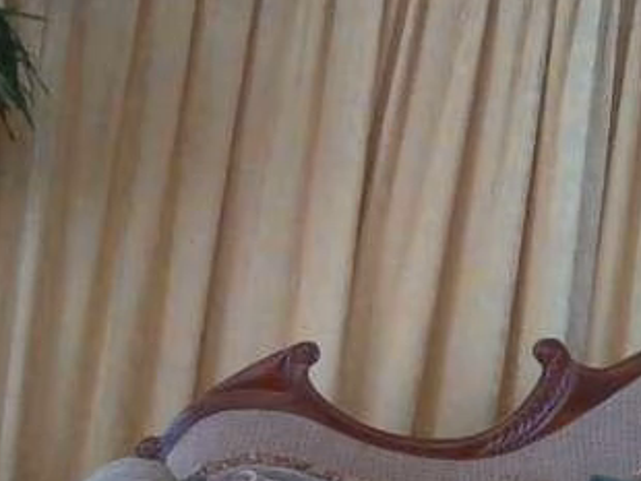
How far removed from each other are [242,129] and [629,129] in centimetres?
113.9

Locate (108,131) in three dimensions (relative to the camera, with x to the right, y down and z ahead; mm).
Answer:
(-607, -312, 2404)

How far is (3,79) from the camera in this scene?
198.4 cm

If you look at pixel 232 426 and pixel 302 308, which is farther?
pixel 302 308

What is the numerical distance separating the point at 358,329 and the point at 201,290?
468 millimetres

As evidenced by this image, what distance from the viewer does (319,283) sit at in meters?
2.355

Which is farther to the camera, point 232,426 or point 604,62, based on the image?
point 604,62

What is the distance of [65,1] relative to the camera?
7.956ft

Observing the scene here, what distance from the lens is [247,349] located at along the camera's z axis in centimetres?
237.2

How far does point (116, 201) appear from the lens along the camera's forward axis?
2392 mm

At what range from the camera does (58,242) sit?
238.2 centimetres

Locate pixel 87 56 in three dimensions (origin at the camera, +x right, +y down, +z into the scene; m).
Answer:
(-0.665, -0.525, 2.416)

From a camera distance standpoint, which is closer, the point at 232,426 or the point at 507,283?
the point at 232,426

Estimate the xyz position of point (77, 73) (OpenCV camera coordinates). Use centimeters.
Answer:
(-69.5, -47.7, 241.3)

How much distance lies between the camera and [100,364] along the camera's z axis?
2.377 metres

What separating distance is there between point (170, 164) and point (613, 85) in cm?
131.3

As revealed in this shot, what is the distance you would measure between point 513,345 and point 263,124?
0.970m

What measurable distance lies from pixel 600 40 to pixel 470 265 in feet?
2.480

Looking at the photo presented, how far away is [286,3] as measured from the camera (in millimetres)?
2429

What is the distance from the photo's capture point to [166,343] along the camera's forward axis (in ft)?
7.775

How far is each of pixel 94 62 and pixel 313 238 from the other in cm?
80.6
